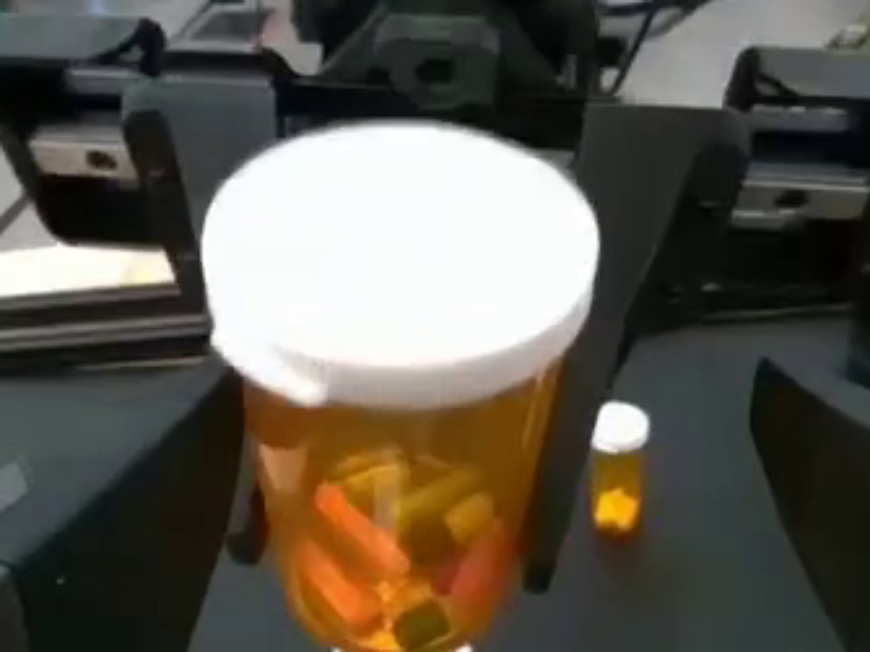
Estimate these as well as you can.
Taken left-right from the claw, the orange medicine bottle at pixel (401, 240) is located 1.2 centimetres left.
